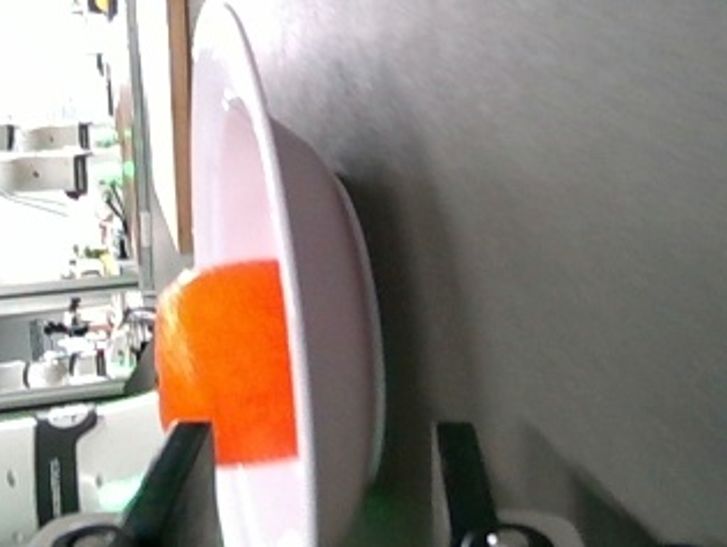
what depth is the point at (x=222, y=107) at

31.9 centimeters.

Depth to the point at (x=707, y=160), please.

11.2 centimeters.

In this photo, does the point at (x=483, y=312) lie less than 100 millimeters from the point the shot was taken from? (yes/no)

No.

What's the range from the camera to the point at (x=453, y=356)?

20.5 centimeters.

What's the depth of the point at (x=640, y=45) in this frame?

12.2 centimeters.

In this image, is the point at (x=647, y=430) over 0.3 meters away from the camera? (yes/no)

No.

